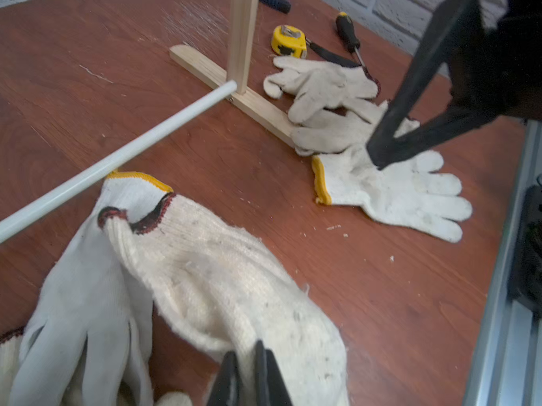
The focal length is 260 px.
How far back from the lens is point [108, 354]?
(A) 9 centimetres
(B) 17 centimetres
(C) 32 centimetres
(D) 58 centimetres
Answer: B
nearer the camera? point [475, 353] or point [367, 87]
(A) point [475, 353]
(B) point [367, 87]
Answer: A
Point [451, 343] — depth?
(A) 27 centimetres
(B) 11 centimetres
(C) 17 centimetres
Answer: A
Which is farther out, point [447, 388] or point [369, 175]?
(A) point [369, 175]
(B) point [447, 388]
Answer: A
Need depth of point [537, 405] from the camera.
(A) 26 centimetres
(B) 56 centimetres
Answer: A
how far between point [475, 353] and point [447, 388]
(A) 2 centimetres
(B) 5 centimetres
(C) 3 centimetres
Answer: B
